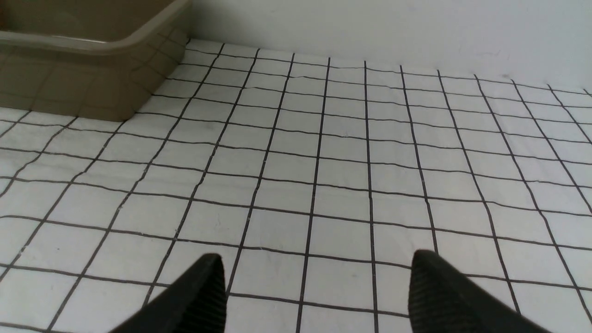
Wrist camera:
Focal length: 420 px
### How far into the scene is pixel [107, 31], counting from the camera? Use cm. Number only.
54.2

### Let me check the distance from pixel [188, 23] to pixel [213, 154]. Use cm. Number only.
21.1

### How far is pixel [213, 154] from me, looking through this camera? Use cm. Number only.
38.6

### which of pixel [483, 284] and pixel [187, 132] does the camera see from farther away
pixel [187, 132]

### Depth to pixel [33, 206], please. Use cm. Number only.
31.8

